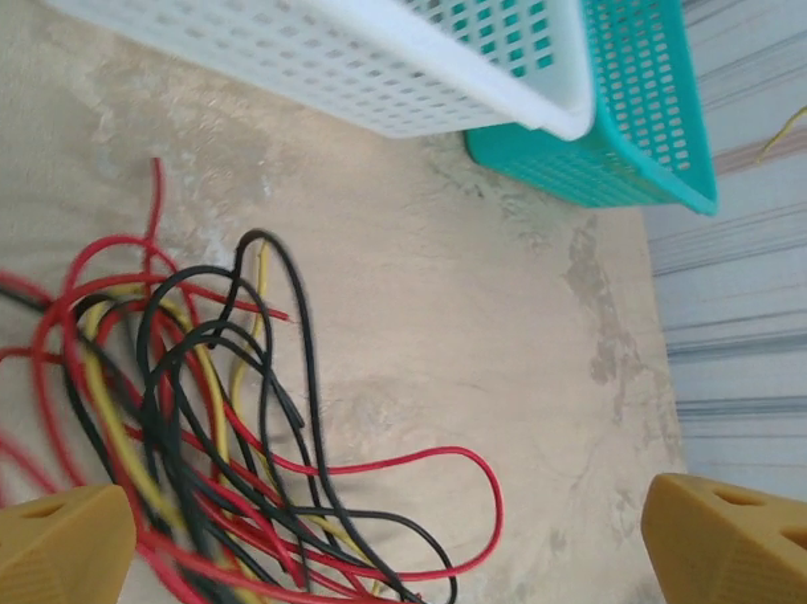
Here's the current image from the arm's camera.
For the white basket at column 449, row 74 to get to the teal basket at column 643, row 154, it must be dragged across the image to the right.
best vertical move in the frame to get away from the white basket at column 449, row 74: down
Gripper direction (vertical, image) to get away from the teal basket at column 643, row 154: down.
Relative to the teal basket at column 643, row 154, the white basket at column 449, row 74 in camera depth is closer.
